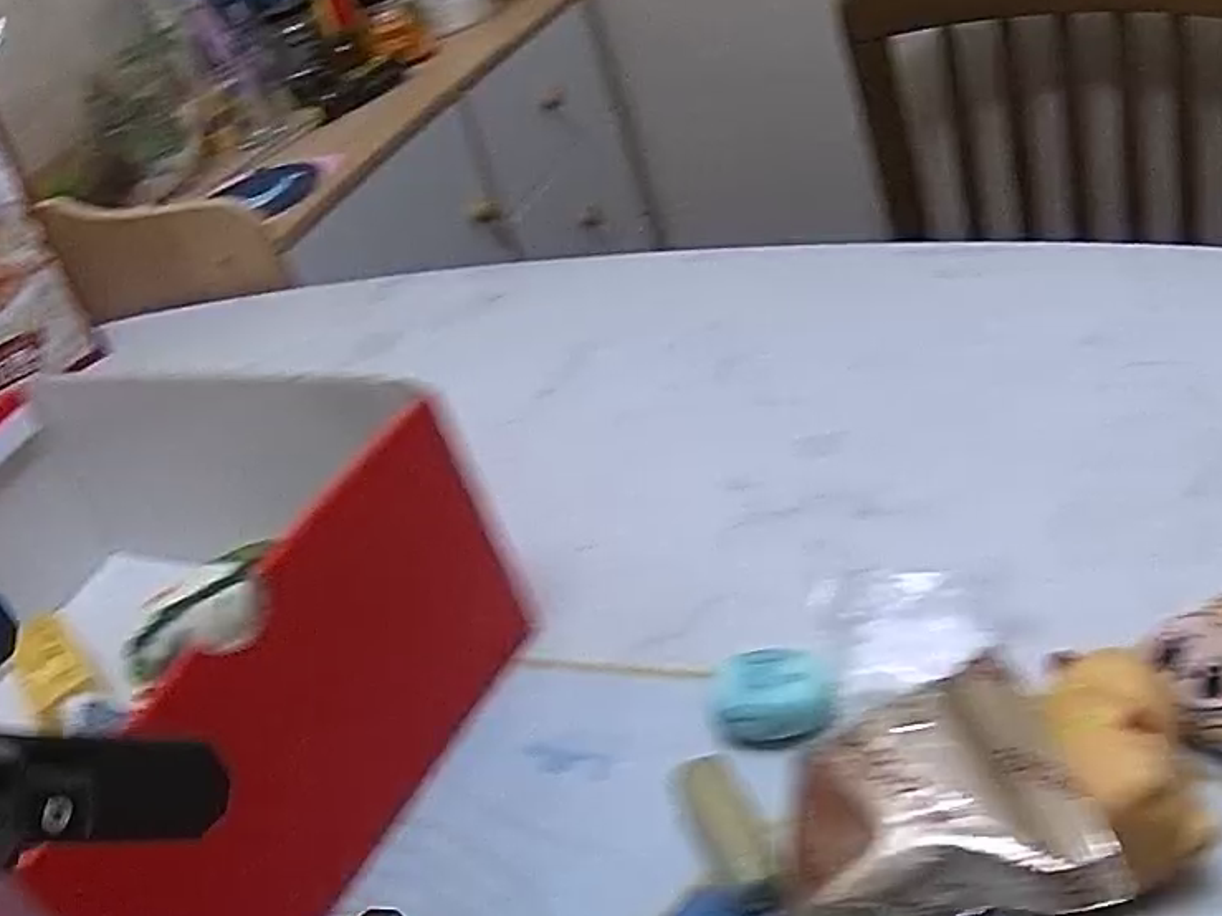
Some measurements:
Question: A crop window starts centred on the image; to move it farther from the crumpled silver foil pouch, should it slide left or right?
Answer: left

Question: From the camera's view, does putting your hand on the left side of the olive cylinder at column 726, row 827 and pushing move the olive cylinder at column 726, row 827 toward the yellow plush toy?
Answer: yes

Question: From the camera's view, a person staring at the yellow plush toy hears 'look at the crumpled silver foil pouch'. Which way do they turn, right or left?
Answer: left

